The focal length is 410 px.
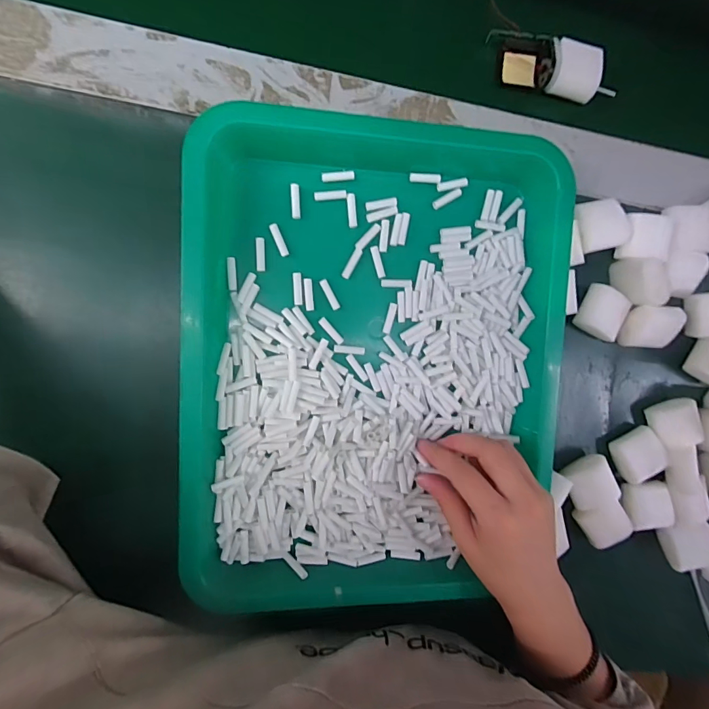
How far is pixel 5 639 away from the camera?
18.0 centimetres

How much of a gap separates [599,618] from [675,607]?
0.066 metres

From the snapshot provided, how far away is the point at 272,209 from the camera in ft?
0.931

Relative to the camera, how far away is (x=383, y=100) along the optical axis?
0.296 meters

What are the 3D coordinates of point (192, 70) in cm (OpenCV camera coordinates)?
(-10.9, -19.1, 27.6)

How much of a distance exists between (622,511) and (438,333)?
0.211 m

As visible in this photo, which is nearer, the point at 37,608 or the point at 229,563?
the point at 37,608

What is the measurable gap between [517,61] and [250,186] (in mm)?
229

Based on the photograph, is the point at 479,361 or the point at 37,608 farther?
the point at 479,361

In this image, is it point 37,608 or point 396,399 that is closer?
point 37,608

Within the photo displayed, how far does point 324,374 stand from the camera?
29.3cm

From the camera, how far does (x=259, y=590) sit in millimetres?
284

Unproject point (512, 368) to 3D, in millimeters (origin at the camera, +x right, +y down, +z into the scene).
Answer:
(120, 11, 311)

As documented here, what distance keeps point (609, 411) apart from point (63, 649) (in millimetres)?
394

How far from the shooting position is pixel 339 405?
29.7 centimetres

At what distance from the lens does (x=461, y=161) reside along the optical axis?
30.0cm

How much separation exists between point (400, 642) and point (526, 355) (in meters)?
0.220

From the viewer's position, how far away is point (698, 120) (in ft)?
3.263

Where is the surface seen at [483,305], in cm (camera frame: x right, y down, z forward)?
(9.7, -3.7, 30.9)

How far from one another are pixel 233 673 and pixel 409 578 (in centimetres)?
13.3

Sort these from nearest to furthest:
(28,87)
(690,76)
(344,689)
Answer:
(344,689)
(28,87)
(690,76)

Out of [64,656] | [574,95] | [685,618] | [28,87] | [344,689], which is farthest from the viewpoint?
[685,618]

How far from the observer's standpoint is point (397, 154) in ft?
0.968
